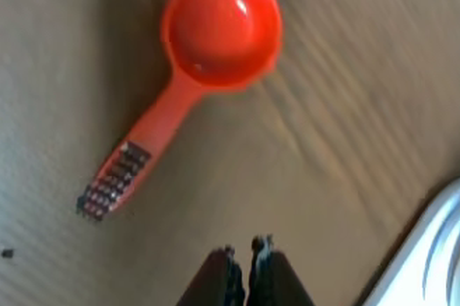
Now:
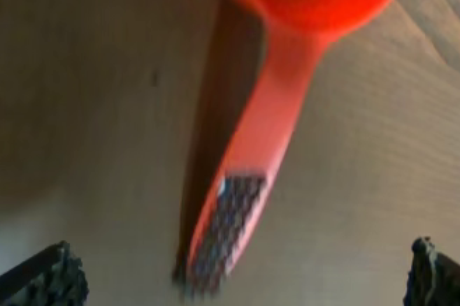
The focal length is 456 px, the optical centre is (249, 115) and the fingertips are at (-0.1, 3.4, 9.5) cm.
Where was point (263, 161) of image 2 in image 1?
[152, 142]
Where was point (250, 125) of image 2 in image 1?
[149, 118]
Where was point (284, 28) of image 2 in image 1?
[183, 75]
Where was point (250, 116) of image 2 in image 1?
[150, 113]
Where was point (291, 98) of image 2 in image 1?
[177, 110]
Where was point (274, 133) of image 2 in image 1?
[162, 127]
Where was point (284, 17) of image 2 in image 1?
[185, 71]
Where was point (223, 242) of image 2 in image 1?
[114, 186]
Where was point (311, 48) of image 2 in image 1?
[195, 90]
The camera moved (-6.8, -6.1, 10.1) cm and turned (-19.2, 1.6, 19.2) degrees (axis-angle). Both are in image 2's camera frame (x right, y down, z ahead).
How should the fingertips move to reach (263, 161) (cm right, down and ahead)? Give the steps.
In image 1: (152, 142)
Lens distortion: small
Without the rotation = (152, 142) rotated by (19.2, -1.6, -19.2) degrees = (125, 23)
Disparity in x = 125 - 263 = -138 px
Pixels from centre = 125 - 249 = -124 px
Depth = (focal length * move right - pixels from centre * move ahead) / disparity = (456 * (-6.8) - (-124) * 10.1) / (-138) = (-3100.8 - (-1252.4)) / (-138) = -1848.4 / (-138) = 13.4 cm
Right of the camera = (x - centre x) * depth / focal length = (263 - 249) * 13.4 / 456 = 0.4 cm
Down from the camera = (y - centre y) * depth / focal length = (161 - 115) * 13.4 / 456 = 1.4 cm
Offset = (right, down, depth) - fingertips = (0.4, 1.4, 13.4) - (-0.1, 3.4, 9.5) = (0.5, -2.0, 3.9) cm
Between the fingers? no
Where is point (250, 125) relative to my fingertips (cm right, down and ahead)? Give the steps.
In image 1: (149, 118)
Lens distortion: small
Without the rotation = (149, 118) rotated by (19.2, -1.6, -19.2) degrees = (112, 0)
Disparity in x = 112 - 250 = -138 px
Pixels from centre = 112 - 249 = -137 px
Depth = (focal length * move right - pixels from centre * move ahead) / disparity = (456 * (-6.8) - (-137) * 10.1) / (-138) = (-3100.8 - (-1383.7)) / (-138) = -1717.1 / (-138) = 12.4 cm
Right of the camera = (x - centre x) * depth / focal length = (250 - 249) * 12.4 / 456 = 0.0 cm
Down from the camera = (y - centre y) * depth / focal length = (125 - 115) * 12.4 / 456 = 0.3 cm
Offset = (right, down, depth) - fingertips = (0.0, 0.3, 12.4) - (-0.1, 3.4, 9.5) = (0.1, -3.1, 2.9) cm
Between the fingers? no
